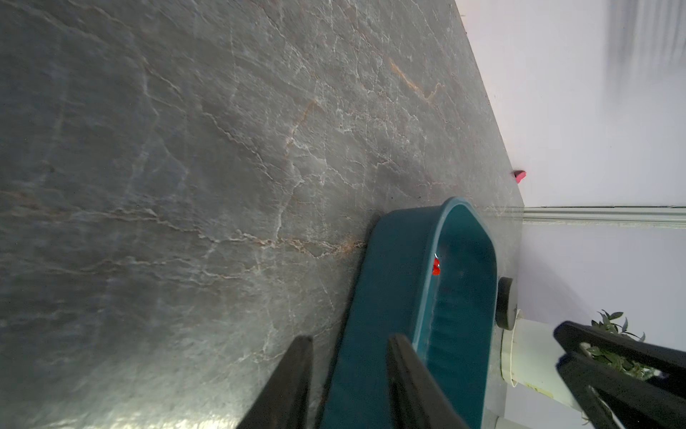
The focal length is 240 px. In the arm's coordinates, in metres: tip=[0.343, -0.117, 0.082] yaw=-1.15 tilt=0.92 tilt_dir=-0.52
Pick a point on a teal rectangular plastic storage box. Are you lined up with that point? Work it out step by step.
Teal rectangular plastic storage box: at (439, 309)
Where the gripper would land if lowered vertically: (261, 305)
Error right in the picture ≈ 0.212 m
Error up in the picture ≈ -0.052 m
Picture right, in the arm's axes = (cos(yaw), sin(yaw)) = (cos(-1.15), sin(-1.15)) = (0.408, -0.913)
Picture up, in the arm's axes = (-sin(yaw), cos(yaw)) = (0.913, 0.408)
Move = error right * picture right + error up * picture up = 0.212 * (0.408, -0.913) + (-0.052) * (0.913, 0.408) = (0.039, -0.215) m
Target = tip + move = (0.343, -0.117) + (0.039, -0.215) = (0.382, -0.332) m
Length of the move = sqrt(0.039^2 + (-0.215)^2) = 0.219 m
Lined up (within 0.02 m)? 0.219 >= 0.02, so no
